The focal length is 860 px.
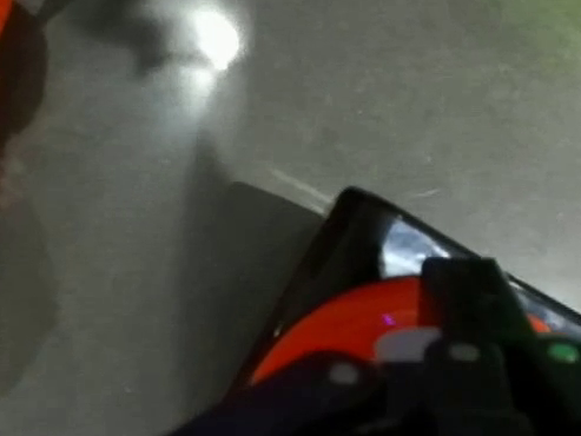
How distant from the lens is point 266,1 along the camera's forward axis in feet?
0.961

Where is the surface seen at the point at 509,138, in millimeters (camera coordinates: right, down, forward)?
(74, -27, 291)

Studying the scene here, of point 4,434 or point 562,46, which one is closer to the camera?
point 4,434

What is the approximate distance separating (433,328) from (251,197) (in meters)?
0.145

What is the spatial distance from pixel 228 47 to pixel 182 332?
9.6 cm

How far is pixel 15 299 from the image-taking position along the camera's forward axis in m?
0.278

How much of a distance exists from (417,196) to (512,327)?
15.3 centimetres

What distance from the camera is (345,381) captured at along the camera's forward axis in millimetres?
117

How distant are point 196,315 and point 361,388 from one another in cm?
16.8

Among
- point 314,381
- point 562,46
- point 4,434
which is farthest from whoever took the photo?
point 562,46

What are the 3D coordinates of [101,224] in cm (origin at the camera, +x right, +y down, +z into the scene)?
(-6.1, 0.2, 28.2)

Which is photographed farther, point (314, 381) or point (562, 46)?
point (562, 46)

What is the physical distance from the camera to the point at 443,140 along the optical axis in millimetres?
290

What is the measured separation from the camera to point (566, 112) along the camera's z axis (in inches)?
11.55

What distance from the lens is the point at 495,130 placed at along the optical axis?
0.292 meters

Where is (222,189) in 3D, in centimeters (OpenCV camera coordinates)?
(-2.2, -0.9, 28.5)

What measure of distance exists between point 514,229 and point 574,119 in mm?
44

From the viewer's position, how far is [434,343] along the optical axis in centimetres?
13.1

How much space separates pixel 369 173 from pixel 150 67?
0.265ft

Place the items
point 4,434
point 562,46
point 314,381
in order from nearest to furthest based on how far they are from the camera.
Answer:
point 314,381 < point 4,434 < point 562,46

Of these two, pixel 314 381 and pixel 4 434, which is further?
pixel 4 434

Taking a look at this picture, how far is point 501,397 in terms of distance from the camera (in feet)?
0.367

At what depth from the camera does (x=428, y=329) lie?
14.7cm
